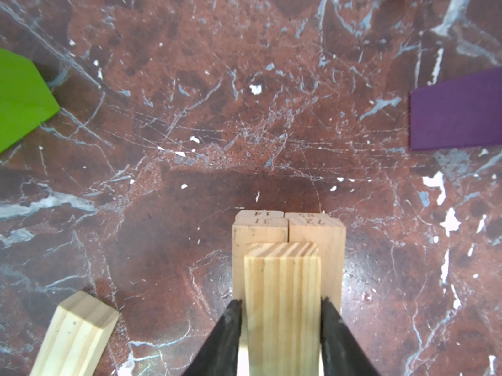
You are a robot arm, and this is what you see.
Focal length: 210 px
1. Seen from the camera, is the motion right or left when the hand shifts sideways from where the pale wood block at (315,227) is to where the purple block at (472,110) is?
right
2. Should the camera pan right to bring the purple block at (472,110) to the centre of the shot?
yes
